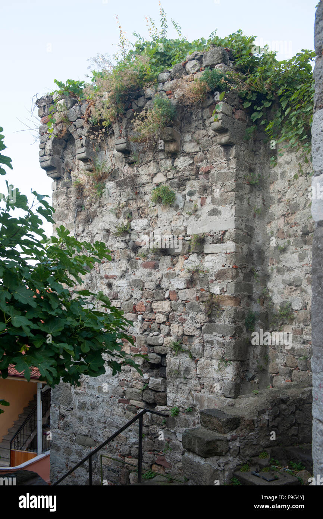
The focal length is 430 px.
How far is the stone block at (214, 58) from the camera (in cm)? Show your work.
Edges: (202, 57), (228, 57)
Real size ≈ 30.1 cm
Apparent size = 228 − 202 = 26 px
Distance = focal length × real size ÷ apparent size = 430 × 30.1 ÷ 26 = 497.8 cm
